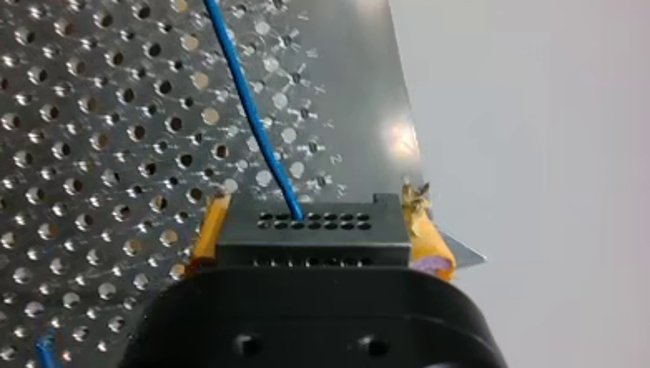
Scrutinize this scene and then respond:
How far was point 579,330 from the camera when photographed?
360 mm

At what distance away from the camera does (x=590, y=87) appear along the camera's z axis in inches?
13.23

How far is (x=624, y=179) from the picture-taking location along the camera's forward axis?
1.144 ft

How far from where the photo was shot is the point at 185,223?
29.5cm

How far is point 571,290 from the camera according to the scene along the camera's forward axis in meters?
0.354

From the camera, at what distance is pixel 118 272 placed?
293mm

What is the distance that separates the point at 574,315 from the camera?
0.357 meters

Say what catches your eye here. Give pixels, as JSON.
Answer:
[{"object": "blue cable", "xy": [248, 105]}, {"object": "black connector", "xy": [311, 238]}]

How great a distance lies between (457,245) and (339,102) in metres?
0.124

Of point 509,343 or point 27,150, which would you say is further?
point 509,343

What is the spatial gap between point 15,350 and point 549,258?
13.51 inches

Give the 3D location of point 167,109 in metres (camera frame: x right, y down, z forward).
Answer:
(-0.090, -0.043, 0.286)

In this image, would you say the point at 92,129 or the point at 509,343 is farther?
the point at 509,343

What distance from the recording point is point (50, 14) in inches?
10.69

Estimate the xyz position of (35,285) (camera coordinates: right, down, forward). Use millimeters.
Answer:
(-167, 59, 287)

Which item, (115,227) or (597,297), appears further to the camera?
(597,297)

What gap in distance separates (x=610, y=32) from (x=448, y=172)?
141mm

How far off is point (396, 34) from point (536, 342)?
23.3 centimetres
